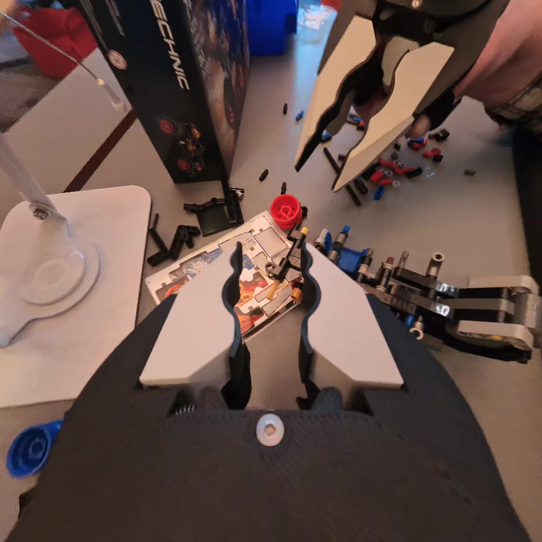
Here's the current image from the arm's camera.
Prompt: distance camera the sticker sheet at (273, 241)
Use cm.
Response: 24.4 centimeters

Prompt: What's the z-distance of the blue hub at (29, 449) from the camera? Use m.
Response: 0.170 meters

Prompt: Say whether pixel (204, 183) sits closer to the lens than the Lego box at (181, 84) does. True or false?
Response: false

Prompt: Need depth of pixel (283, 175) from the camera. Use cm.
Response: 28.1 centimeters

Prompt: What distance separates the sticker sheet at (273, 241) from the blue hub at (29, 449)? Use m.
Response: 0.252 meters

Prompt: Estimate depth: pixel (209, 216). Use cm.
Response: 25.9 centimeters

